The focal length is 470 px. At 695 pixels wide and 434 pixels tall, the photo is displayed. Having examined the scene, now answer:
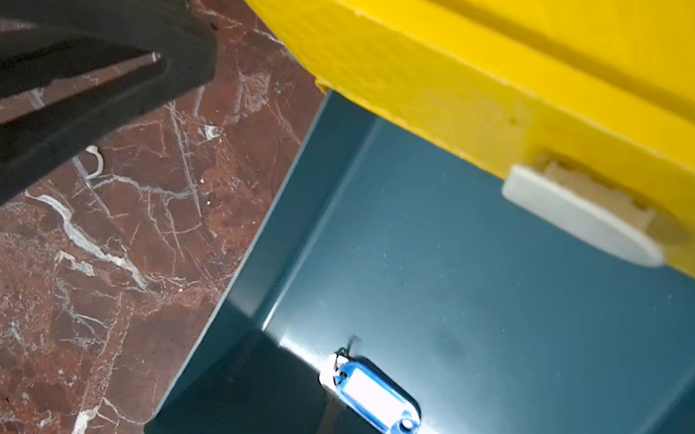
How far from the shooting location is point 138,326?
351 millimetres

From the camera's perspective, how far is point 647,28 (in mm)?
77

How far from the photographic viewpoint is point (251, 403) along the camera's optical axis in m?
0.248

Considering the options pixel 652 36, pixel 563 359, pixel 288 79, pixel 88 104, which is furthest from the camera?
pixel 288 79

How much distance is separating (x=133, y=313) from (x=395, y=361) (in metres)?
0.217

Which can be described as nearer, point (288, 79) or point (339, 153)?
point (339, 153)

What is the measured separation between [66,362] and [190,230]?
13.9cm

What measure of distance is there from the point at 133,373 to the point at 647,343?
330 mm

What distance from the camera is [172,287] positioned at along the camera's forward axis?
0.346 metres

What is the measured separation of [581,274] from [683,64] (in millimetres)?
149

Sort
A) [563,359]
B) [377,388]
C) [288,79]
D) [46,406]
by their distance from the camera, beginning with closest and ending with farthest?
1. [563,359]
2. [377,388]
3. [288,79]
4. [46,406]

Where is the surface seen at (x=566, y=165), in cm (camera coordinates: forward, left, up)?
(9.9, -4.6, 1.0)

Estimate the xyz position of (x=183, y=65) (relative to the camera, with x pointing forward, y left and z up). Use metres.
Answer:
(0.144, 0.047, 0.040)

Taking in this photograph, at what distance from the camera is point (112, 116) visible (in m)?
0.139

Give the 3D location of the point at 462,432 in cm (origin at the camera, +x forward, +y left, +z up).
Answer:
(22.3, -5.7, -10.0)

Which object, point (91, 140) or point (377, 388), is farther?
point (377, 388)

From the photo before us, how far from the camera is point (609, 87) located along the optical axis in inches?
2.97

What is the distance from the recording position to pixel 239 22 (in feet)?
1.151

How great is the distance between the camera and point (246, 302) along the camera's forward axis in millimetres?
226

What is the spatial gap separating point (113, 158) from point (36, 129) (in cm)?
25.5

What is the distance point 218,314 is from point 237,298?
0.011m

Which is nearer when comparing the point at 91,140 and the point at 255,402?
the point at 91,140

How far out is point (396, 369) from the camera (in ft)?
0.762
